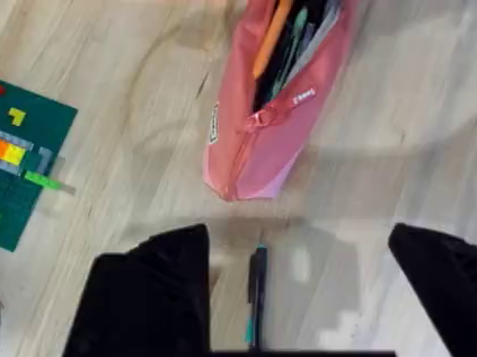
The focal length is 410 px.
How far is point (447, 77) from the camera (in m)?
0.42
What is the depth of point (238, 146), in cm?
33.4
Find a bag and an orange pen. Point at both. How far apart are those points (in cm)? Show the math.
Bag: pixel (272, 124), depth ≈ 32.4 cm
Orange pen: pixel (270, 36), depth ≈ 33.1 cm
Gap across the image ≈ 7.2 cm
Depth gap = 33.1 − 32.4 = 0.7 cm
Total distance = √(gap across the image² + depth gap²) = √(7.2² + 0.7²) = 7.2 cm
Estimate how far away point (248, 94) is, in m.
0.34
